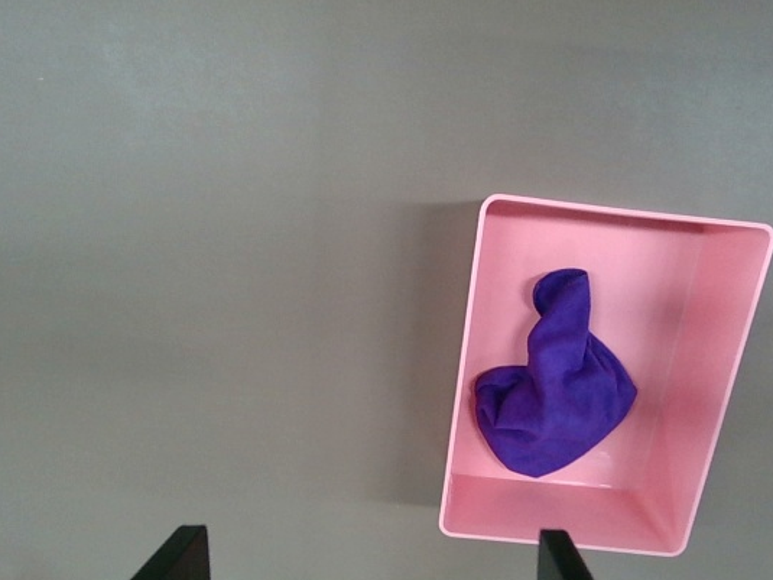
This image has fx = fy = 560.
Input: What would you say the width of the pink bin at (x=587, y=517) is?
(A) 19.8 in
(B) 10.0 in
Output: (B)
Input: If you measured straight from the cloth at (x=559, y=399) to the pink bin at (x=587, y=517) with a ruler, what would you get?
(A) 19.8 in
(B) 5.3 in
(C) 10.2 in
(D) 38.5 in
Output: (B)
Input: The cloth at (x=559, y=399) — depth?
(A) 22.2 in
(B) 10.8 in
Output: (A)
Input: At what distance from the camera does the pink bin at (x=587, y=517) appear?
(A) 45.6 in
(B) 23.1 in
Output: (B)
